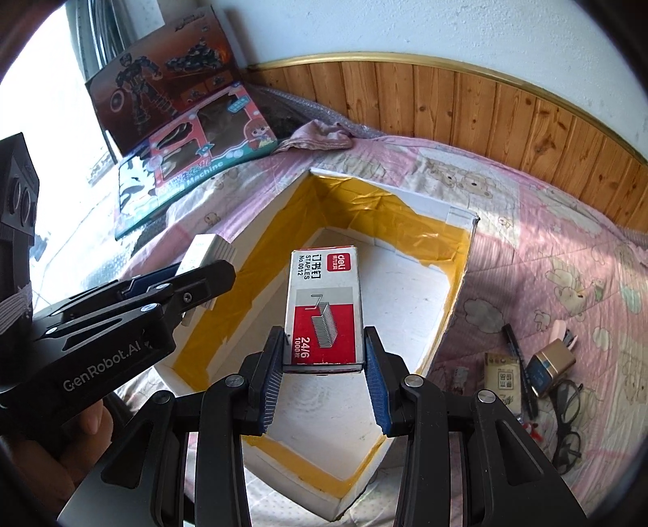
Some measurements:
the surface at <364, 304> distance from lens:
32 cm
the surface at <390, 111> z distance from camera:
51 cm
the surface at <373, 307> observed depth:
32 cm
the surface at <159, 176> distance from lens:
52 cm
